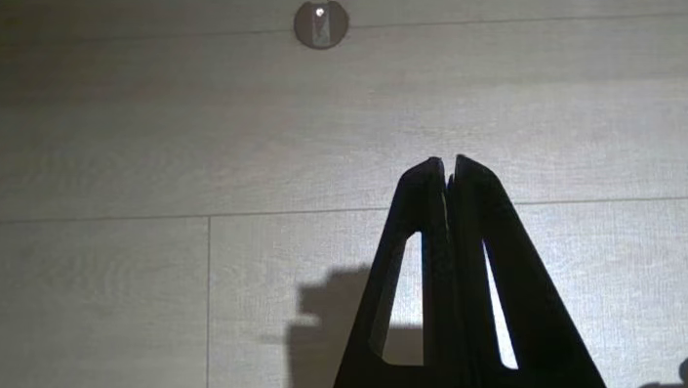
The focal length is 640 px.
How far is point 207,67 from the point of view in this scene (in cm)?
68.2

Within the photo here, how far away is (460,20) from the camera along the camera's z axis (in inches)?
26.03

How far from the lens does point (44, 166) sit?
68.5 centimetres

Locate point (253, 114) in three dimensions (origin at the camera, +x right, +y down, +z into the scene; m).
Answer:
(-0.091, -0.082, 0.669)

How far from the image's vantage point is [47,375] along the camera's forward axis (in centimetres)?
65.3

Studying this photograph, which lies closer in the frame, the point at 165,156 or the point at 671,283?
the point at 671,283

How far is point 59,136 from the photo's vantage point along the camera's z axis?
688mm

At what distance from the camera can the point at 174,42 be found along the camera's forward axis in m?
0.691

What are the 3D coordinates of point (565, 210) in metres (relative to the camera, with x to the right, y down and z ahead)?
(0.222, 0.016, 0.619)

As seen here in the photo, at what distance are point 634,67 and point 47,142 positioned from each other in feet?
2.013

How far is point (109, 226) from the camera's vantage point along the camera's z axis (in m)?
0.667

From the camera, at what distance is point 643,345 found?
23.23 inches

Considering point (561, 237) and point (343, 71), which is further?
point (343, 71)

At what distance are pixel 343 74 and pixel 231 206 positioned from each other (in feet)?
0.580

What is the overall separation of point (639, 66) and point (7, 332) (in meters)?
0.697

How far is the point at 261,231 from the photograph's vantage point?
64.9cm

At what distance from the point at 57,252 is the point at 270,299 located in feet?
0.742

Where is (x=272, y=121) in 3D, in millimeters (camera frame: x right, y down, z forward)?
(-71, -75, 666)

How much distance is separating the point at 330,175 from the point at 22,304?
0.338 meters

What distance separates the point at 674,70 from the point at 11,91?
2.277ft
